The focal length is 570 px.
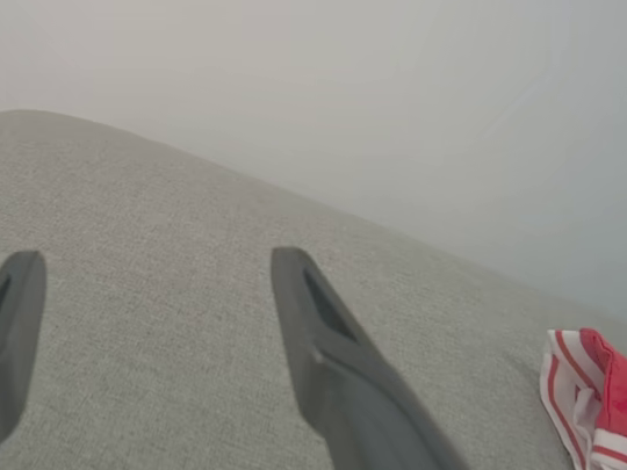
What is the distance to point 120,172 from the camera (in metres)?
0.43

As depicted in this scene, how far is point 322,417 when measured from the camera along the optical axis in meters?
0.08

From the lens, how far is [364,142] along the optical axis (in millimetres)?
739

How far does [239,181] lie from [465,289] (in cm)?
19.3

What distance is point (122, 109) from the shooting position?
2.418ft

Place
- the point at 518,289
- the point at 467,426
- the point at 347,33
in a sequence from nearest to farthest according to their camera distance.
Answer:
the point at 467,426 → the point at 518,289 → the point at 347,33

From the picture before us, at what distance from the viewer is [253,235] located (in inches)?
16.42

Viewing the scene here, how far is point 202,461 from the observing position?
25.5cm

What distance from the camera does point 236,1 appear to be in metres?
0.66

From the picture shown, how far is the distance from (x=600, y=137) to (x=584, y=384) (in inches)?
17.00

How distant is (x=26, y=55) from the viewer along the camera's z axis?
2.322ft

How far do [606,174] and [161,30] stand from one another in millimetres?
546

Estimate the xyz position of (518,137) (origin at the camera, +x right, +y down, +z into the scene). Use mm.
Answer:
(229, -115, 724)

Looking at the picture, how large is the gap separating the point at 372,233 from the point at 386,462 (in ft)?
1.41

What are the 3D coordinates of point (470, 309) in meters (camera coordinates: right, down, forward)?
(0.104, 0.050, 0.442)

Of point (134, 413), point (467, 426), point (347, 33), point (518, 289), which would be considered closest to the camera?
point (134, 413)

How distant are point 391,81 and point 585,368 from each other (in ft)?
1.38

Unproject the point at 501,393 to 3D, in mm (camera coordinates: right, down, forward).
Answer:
(102, 88, 369)

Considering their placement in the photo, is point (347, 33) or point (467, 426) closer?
point (467, 426)

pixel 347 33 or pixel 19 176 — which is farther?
pixel 347 33

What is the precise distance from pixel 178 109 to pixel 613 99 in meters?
0.49

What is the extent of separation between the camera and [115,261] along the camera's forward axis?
331 millimetres

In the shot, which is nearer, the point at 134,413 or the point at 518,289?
the point at 134,413
